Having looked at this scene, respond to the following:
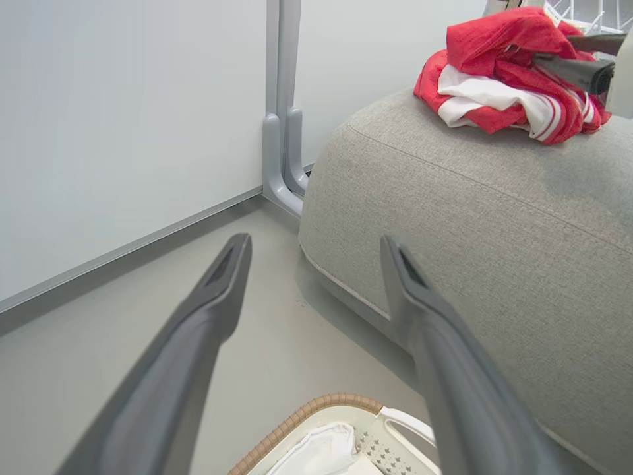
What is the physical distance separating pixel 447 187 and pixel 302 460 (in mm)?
309

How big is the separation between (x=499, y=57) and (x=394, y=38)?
54.7cm

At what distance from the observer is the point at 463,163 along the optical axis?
0.330 m

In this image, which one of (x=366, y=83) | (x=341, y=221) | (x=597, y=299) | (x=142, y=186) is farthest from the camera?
(x=366, y=83)

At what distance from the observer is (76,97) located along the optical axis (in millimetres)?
399

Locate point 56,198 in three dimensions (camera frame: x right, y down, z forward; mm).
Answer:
(-370, -56, 440)

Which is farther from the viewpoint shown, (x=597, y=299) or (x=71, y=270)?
(x=71, y=270)

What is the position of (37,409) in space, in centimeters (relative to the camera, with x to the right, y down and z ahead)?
(-33.9, 20.8, 35.5)

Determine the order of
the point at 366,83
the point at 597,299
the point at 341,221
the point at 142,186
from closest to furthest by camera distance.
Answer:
the point at 597,299, the point at 341,221, the point at 142,186, the point at 366,83

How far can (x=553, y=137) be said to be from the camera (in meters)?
0.331

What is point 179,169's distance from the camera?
0.564 meters

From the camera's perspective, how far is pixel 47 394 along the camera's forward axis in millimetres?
372

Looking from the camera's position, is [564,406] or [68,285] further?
[68,285]

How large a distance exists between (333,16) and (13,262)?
693 millimetres

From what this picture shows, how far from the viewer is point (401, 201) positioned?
353 mm

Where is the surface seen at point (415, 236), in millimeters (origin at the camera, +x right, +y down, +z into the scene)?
(108, -1, 355)

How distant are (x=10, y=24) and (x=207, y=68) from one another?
248 millimetres

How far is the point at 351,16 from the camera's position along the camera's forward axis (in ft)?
2.199

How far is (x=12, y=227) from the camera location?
1.358 ft

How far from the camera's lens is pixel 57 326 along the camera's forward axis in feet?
1.454

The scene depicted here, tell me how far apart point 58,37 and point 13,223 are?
0.248 metres

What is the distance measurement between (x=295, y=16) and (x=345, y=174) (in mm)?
359

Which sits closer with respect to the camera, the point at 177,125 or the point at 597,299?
the point at 597,299
